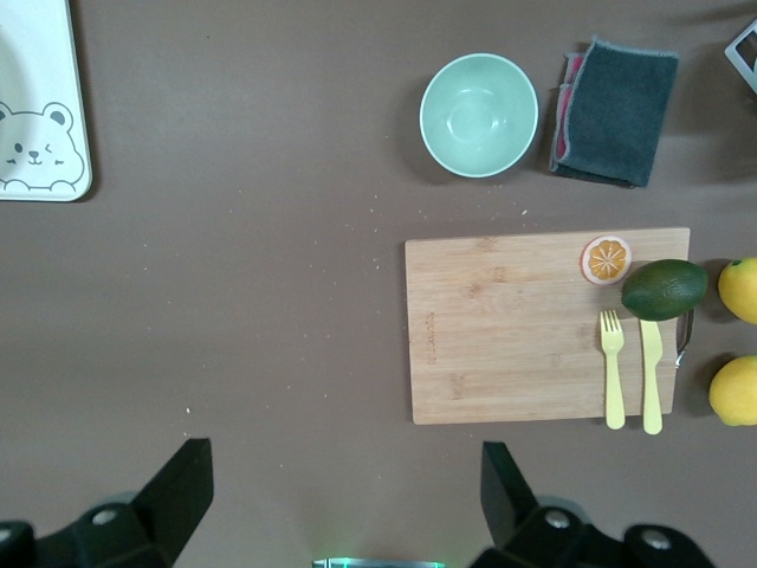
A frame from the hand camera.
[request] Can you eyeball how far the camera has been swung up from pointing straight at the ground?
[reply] Approx. 13 deg
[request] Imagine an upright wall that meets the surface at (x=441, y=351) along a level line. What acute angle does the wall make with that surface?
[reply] Approx. 89 deg
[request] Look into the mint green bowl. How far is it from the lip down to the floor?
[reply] Approx. 1.5 in
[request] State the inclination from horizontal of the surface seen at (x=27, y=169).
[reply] Approx. 1 deg
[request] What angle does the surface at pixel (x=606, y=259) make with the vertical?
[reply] Approx. 88 deg
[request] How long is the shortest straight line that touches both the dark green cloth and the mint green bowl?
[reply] Approx. 1.2 in
